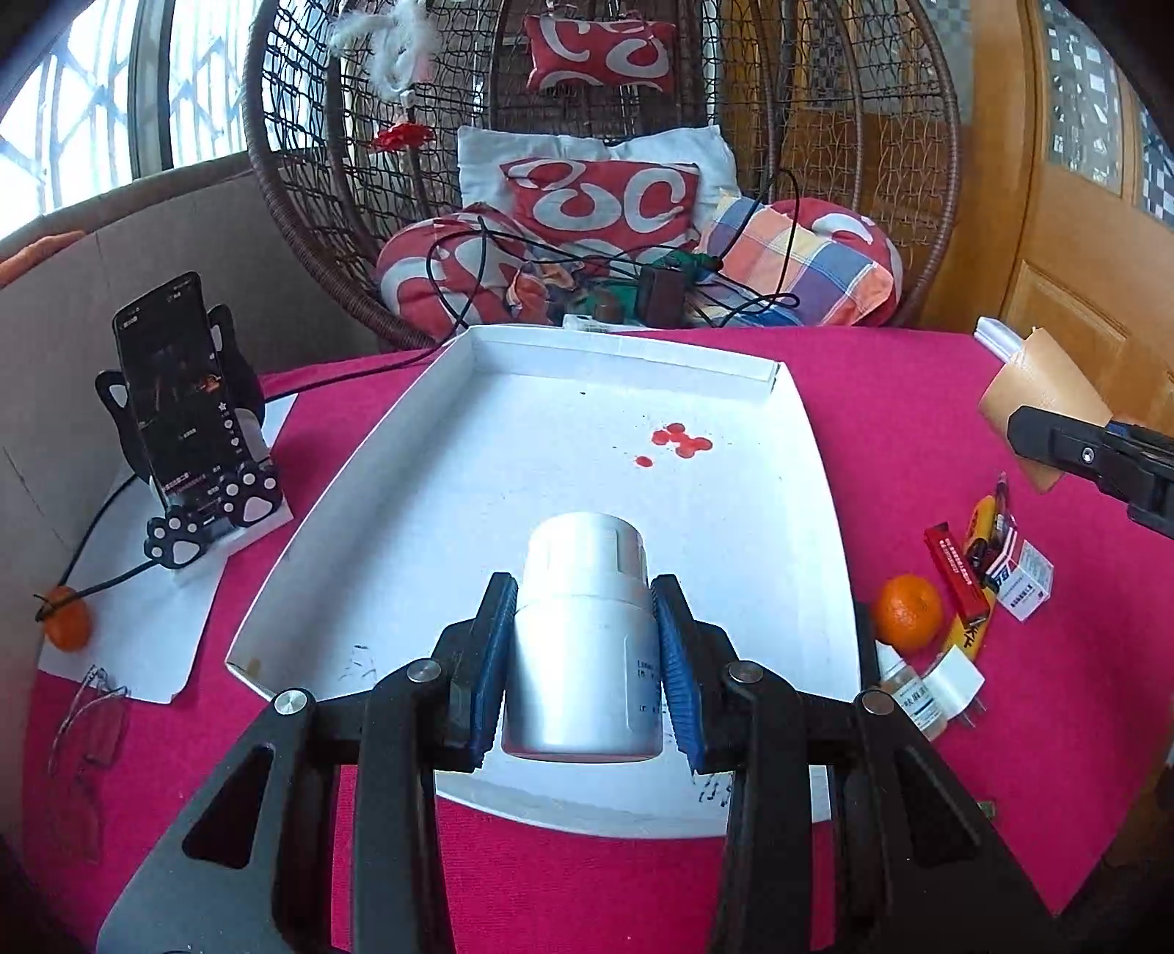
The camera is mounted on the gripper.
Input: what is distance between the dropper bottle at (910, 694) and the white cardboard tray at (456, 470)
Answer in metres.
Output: 0.280 m
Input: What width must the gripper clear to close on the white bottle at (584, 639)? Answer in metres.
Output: 0.032 m
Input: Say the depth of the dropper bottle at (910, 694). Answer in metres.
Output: 0.148 m
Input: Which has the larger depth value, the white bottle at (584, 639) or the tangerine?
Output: the tangerine
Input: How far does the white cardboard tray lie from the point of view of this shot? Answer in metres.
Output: 0.274 m
